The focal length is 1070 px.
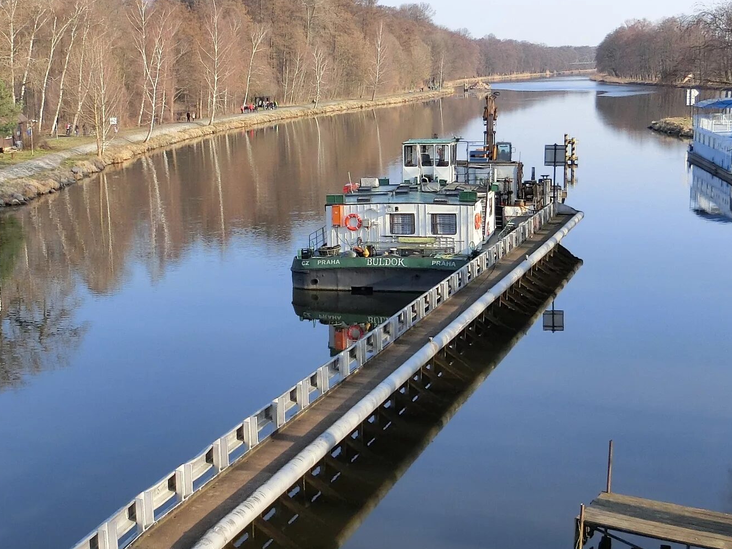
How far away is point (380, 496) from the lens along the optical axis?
2074 centimetres

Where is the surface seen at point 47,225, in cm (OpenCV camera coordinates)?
(-1674, -255, 5516)

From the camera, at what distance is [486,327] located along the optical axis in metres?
33.8

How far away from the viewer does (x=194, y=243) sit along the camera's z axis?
162ft

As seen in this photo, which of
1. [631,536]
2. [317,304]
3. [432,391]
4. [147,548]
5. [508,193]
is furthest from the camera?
[508,193]

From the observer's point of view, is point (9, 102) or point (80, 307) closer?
point (80, 307)

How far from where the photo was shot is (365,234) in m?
38.7

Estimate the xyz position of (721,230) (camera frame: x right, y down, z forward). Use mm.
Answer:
(17166, -2114, 53281)

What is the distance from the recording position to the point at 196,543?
1490cm

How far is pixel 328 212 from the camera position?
4003 cm

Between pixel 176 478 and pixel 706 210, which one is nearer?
pixel 176 478

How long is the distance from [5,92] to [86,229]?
22549 mm

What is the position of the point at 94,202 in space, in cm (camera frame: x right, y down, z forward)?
(-1637, -432, 6344)

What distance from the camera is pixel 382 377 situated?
2347 centimetres

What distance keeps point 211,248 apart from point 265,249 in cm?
247

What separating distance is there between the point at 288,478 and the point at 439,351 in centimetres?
1249

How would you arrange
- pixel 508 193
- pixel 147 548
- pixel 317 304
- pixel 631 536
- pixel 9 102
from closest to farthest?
pixel 147 548 < pixel 631 536 < pixel 317 304 < pixel 508 193 < pixel 9 102

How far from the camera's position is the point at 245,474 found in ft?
58.6

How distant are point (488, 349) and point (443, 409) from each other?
602 centimetres

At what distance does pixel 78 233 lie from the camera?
52.8 meters

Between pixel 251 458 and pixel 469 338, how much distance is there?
14.7 meters

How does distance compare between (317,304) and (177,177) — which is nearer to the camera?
(317,304)

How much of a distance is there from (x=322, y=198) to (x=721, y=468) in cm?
4596
